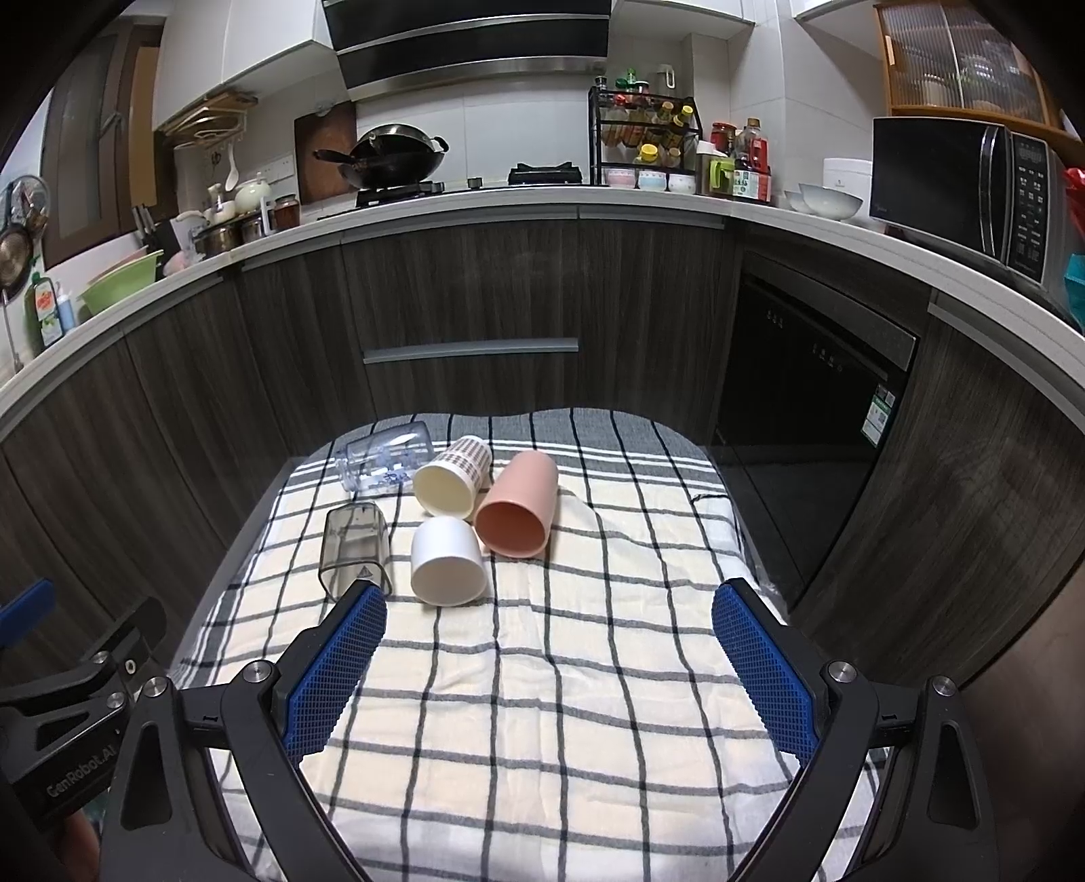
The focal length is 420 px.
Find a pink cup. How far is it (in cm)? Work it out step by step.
Position in the image: (514, 519)
Endpoints: (504, 556), (529, 450)
Apparent span = √((529 - 504)² + (556 - 450)²) = 109 px
True span ≈ 11.7 cm
Depth = focal length × true span / apparent span = 420 × 11.7 / 109 = 45.1 cm
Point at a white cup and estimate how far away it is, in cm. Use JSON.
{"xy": [446, 555], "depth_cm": 33.5}
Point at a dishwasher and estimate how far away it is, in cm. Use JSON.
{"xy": [815, 378], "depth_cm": 62.4}
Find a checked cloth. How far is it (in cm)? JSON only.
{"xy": [559, 727], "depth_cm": 27.3}
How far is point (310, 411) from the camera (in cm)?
114.4
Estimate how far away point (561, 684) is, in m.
0.30
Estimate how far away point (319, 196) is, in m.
1.17
